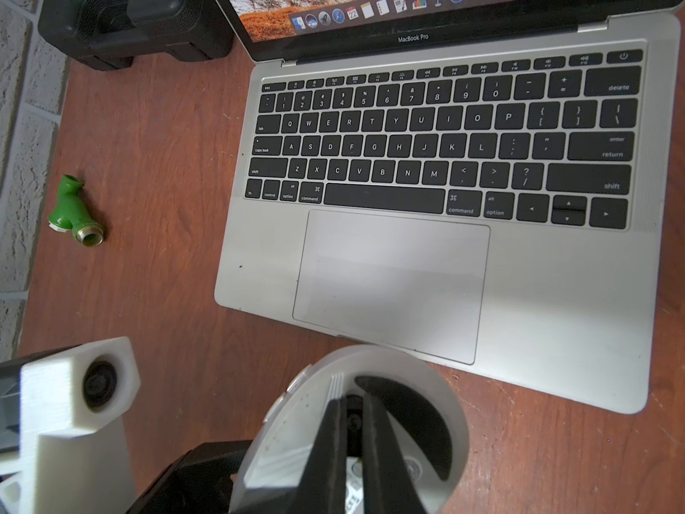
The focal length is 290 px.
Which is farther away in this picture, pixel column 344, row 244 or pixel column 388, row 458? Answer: pixel column 344, row 244
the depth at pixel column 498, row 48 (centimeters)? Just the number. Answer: 19.4
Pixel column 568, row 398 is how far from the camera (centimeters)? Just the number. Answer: 16.7
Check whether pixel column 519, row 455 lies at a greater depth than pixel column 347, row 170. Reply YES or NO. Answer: NO.
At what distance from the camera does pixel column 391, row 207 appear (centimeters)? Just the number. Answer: 21.4
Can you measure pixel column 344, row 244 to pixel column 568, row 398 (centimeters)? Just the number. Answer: 17.0
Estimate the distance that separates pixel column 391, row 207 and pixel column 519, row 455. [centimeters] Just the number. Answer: 17.1
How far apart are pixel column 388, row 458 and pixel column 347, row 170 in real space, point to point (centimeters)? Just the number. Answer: 19.6
